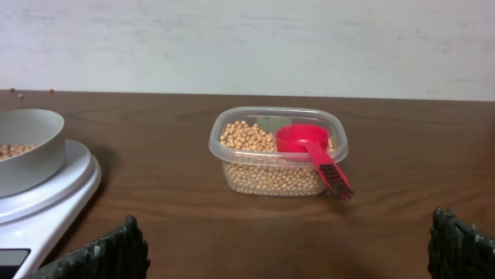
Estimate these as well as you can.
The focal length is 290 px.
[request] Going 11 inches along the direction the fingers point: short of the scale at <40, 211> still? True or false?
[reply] False.
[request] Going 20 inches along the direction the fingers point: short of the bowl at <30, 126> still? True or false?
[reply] False.
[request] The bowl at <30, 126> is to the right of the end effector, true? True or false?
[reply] False.
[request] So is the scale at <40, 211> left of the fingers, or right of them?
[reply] Left.
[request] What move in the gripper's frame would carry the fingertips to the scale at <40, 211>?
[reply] Left 9.5 inches, then down 4.3 inches, then forward 6.1 inches.
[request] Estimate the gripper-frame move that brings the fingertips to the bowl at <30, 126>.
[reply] Left 11.6 inches, then down 2.0 inches, then forward 9.3 inches.
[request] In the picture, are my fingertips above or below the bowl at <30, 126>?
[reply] Below.
